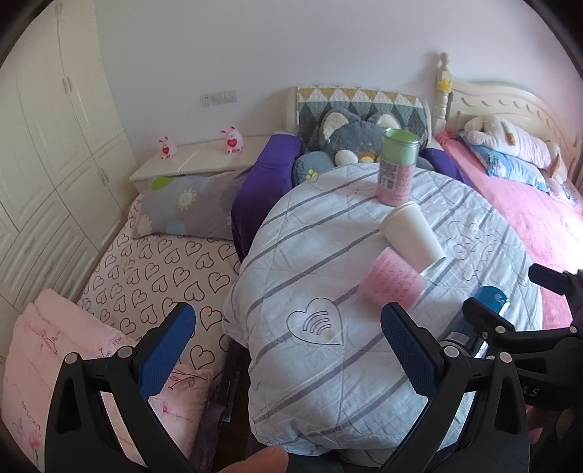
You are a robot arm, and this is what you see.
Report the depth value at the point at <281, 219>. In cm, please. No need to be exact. 39cm
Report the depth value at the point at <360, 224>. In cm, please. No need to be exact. 36cm
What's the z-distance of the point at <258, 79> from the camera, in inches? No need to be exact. 41in
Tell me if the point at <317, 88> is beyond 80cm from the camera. Yep
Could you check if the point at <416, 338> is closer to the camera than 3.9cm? Nope
